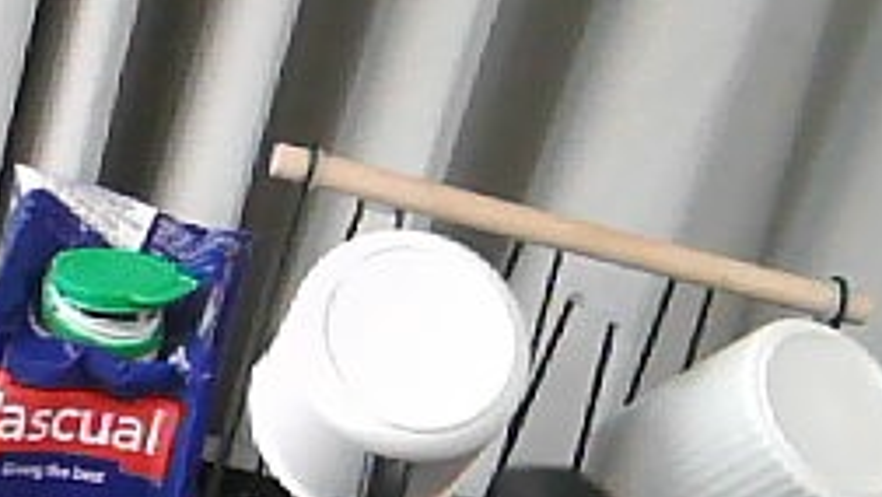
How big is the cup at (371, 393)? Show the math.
True size ≈ 11.8 cm
Opposite edges: (291, 495), (477, 259)
Apparent size = √((477 − 291)² + (495 − 259)²) = 300 px
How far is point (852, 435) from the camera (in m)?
0.629
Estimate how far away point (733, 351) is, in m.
0.647
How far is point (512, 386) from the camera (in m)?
0.607
